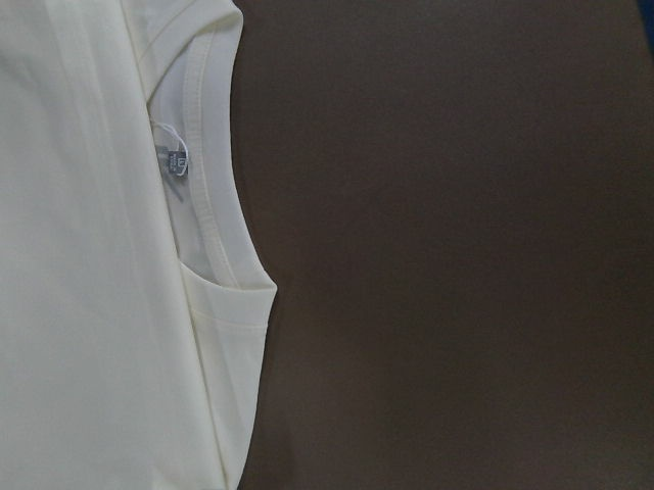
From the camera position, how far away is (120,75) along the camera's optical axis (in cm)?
29.8

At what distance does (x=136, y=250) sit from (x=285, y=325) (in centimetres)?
10.5

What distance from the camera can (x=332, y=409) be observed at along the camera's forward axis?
0.267 m

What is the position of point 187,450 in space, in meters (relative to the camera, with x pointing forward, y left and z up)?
(0.282, 0.084, -0.124)

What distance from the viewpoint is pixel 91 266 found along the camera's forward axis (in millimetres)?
301

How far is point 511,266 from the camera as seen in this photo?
25.0 centimetres

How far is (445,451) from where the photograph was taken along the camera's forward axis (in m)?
0.254

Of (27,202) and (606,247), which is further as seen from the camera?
(27,202)

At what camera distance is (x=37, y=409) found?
30.6cm

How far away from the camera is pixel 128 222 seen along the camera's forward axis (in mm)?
295

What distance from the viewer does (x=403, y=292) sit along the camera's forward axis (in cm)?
26.1

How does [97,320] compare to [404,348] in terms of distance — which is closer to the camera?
[404,348]

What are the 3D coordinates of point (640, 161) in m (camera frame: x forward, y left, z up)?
(0.238, -0.158, 0.041)

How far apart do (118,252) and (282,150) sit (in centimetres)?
12.3

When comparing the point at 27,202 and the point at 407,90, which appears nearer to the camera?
the point at 407,90

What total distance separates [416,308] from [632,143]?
0.138m

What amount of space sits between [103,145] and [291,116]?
0.124 metres

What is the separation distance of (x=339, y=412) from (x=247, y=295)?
0.278 ft

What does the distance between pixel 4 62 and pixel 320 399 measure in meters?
0.306

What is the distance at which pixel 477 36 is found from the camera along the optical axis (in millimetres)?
257

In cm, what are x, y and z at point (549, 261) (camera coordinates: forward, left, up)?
(24.6, -11.5, -1.0)
